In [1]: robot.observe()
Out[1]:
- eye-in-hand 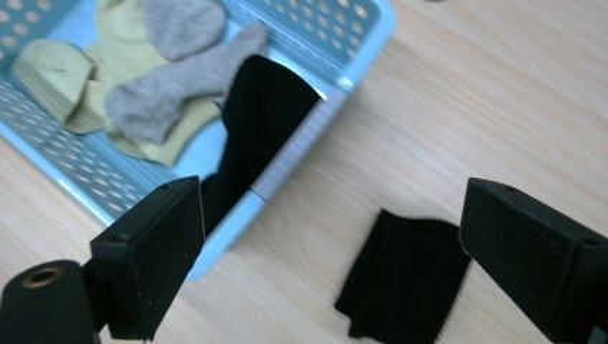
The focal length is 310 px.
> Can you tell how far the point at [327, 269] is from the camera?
0.243 m
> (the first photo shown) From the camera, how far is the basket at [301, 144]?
0.178 m
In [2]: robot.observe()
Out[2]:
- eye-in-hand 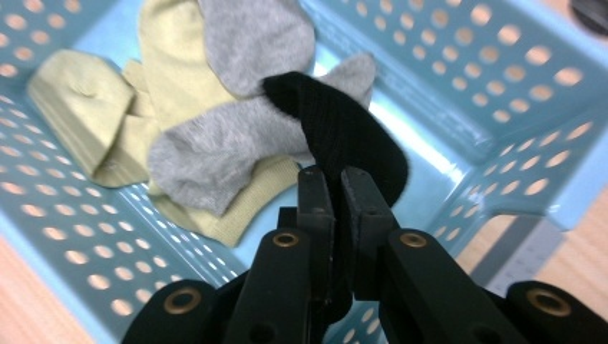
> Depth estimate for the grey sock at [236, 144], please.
0.184 m
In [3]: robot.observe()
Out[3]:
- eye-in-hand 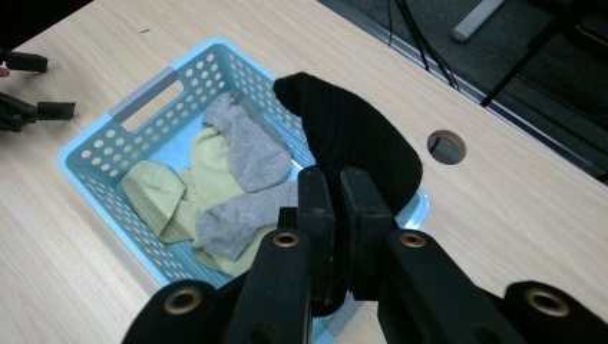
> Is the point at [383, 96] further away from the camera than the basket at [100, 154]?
yes
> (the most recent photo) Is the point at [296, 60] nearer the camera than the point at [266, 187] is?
no
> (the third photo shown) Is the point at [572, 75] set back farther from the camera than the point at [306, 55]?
yes
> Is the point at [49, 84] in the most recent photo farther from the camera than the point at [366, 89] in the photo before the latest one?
yes
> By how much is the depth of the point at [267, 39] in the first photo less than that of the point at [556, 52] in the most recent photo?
0.974 m
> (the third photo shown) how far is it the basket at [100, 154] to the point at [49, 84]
0.200 m
